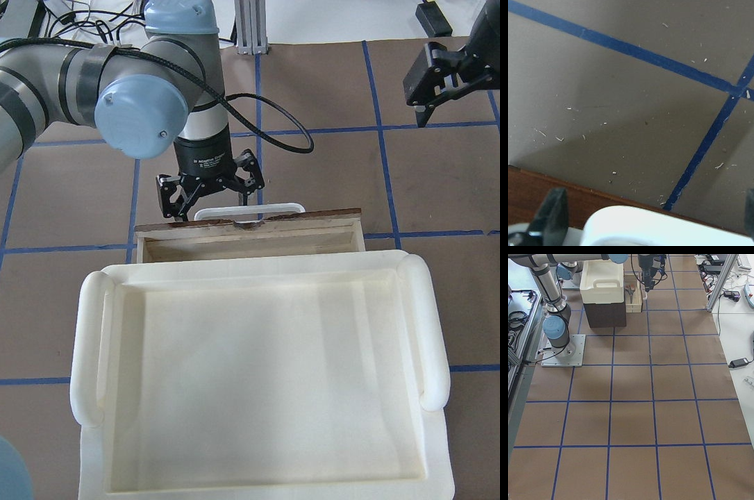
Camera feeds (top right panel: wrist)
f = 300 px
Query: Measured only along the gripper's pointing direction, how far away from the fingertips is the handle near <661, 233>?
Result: 3.0 centimetres ahead.
